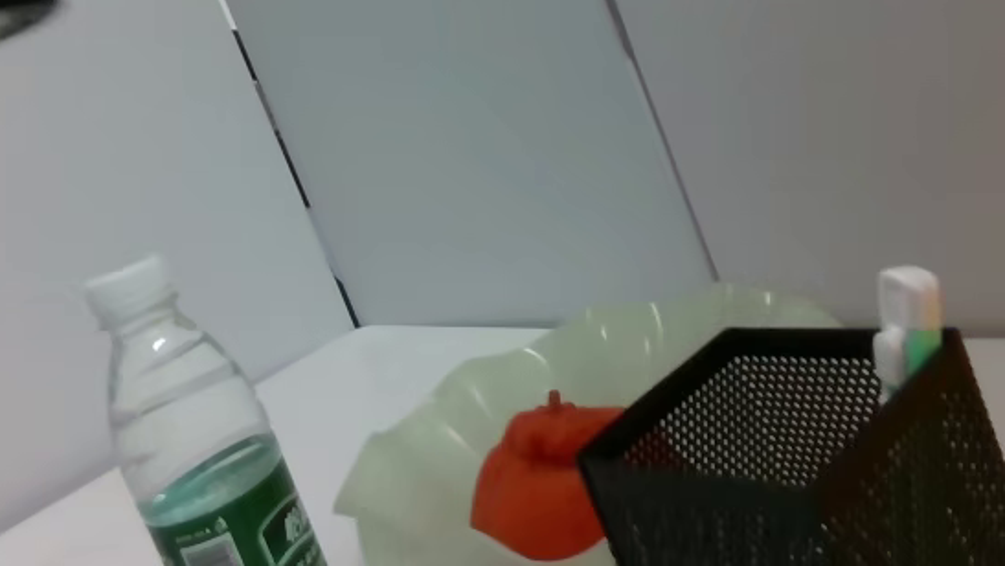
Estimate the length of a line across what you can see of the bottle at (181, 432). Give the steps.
Actual size ≈ 5.8 cm
Opposite edges: (118, 458), (257, 402)
Apparent size = √((257 - 118)² + (458 - 402)²) = 150 px
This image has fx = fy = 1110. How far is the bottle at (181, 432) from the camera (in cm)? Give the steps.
Depth = focal length · actual size / apparent size = 1110 · 5.8 / 150 = 42.9 cm
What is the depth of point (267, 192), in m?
0.940
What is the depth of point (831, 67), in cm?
53.1
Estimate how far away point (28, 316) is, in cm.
83.4
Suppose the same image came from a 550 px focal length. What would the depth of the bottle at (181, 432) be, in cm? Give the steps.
Depth = focal length · actual size / apparent size = 550 · 5.8 / 150 = 21.3 cm
